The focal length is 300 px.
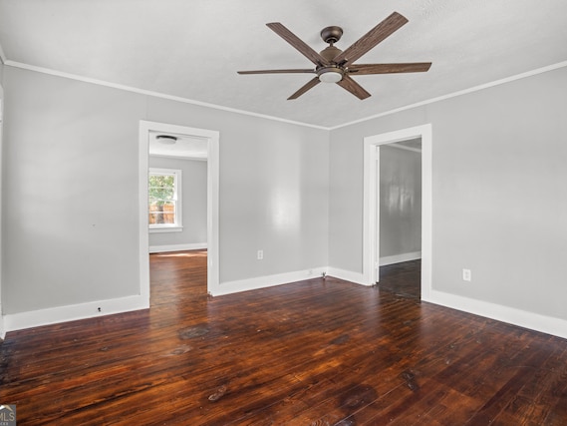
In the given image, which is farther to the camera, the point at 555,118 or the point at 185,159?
the point at 185,159

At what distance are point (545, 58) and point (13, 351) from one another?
512 centimetres

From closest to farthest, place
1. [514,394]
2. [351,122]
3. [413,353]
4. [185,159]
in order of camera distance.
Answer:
1. [514,394]
2. [413,353]
3. [351,122]
4. [185,159]

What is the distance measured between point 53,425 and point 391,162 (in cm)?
611

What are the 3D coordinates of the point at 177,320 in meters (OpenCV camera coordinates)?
(-1.09, 1.11, 3.06)

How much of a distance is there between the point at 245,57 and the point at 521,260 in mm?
3299

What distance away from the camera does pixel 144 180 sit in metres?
3.39

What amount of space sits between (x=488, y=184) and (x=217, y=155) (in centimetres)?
318

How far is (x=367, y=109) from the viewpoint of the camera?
161 inches

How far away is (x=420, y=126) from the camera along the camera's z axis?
3.88 metres

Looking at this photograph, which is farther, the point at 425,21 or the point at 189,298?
the point at 189,298

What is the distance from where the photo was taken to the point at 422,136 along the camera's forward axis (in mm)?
3868

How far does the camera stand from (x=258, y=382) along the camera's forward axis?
200cm

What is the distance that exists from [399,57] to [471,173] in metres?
1.64

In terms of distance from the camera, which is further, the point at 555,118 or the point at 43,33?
the point at 555,118

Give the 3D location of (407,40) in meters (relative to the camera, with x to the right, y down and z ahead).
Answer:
(0.95, -1.34, 2.37)

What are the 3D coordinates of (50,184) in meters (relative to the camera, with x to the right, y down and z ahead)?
(-2.30, -0.28, 2.86)

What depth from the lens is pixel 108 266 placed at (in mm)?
3180

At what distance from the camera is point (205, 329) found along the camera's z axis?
2.84m

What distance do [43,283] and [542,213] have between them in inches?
191

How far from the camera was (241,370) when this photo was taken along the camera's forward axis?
214 centimetres

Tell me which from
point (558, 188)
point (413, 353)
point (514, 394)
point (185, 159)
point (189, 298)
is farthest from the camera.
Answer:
point (185, 159)

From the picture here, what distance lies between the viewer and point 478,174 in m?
3.40
